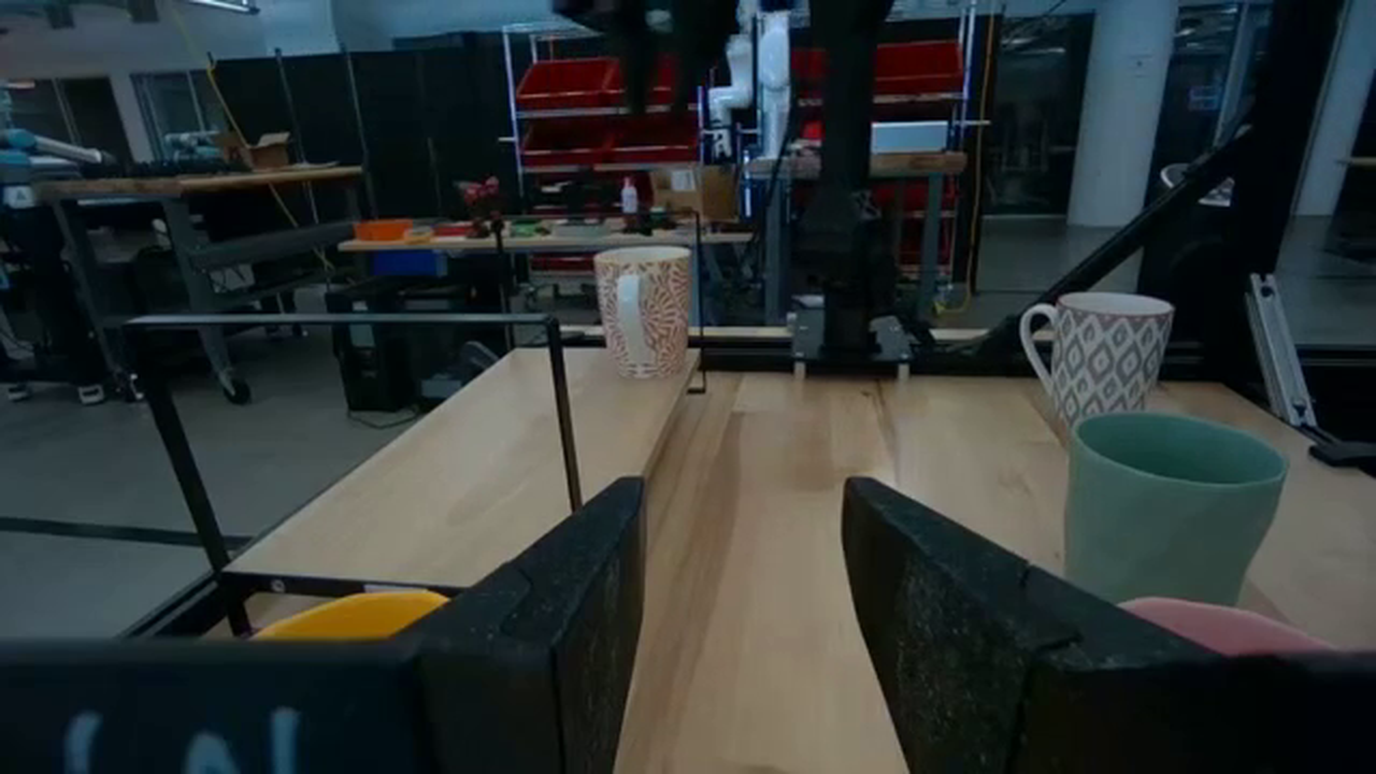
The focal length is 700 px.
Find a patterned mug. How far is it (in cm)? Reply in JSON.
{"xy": [641, 271], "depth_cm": 57.4}
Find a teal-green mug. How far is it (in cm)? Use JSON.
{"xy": [1164, 551], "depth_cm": 31.9}
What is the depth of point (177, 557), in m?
2.239
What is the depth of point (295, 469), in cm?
274.0
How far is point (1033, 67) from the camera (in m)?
4.333
